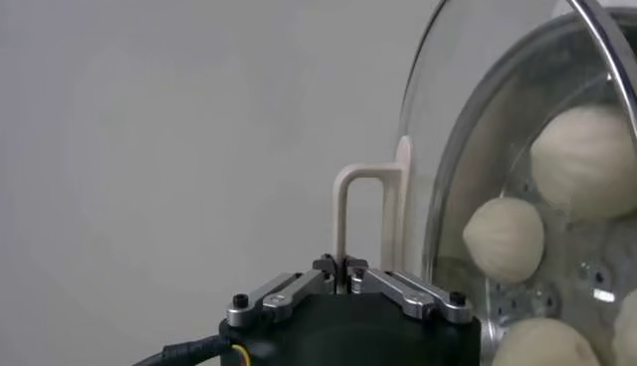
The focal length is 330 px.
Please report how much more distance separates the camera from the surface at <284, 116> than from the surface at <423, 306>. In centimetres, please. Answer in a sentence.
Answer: It's 39.0 centimeters farther away.
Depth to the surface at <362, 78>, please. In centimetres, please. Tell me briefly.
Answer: 53.3 centimeters.
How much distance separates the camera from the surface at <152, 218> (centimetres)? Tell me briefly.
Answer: Approximately 55.7 centimeters.
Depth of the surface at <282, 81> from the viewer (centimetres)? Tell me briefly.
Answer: 53.1 centimeters from the camera.
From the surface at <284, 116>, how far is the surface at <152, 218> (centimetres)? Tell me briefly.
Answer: Straight line: 28.4 centimeters.
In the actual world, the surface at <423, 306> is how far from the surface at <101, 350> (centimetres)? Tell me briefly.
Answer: 67.0 centimeters or so.
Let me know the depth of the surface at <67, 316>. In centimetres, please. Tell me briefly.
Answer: Approximately 57.7 centimeters.
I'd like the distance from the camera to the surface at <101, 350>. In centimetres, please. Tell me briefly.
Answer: 58.5 centimeters.
